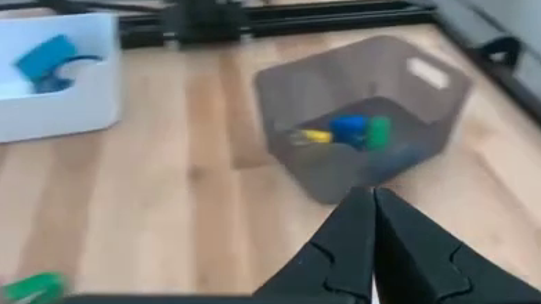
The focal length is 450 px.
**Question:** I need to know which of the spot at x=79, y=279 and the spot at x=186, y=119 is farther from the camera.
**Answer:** the spot at x=186, y=119

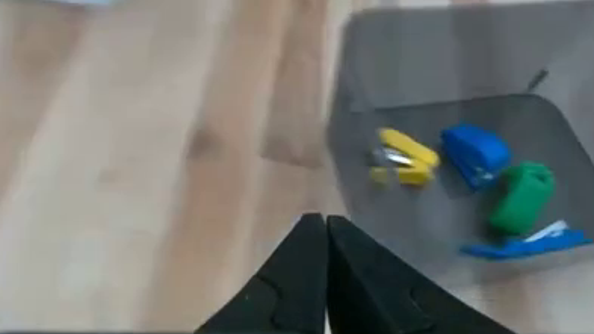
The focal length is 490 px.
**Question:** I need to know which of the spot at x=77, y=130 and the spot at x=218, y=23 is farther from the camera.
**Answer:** the spot at x=218, y=23

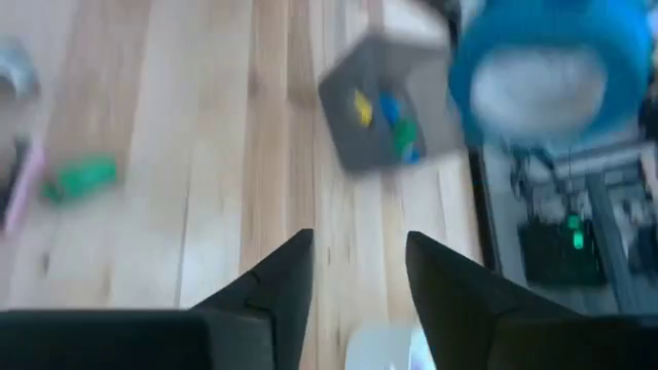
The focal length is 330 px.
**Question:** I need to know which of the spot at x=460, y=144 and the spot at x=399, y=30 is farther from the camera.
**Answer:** the spot at x=399, y=30

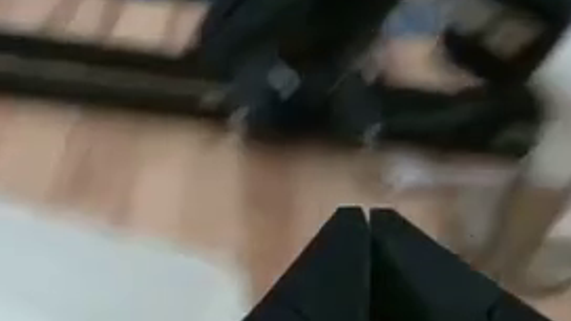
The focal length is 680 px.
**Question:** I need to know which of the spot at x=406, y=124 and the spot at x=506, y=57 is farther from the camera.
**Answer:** the spot at x=406, y=124

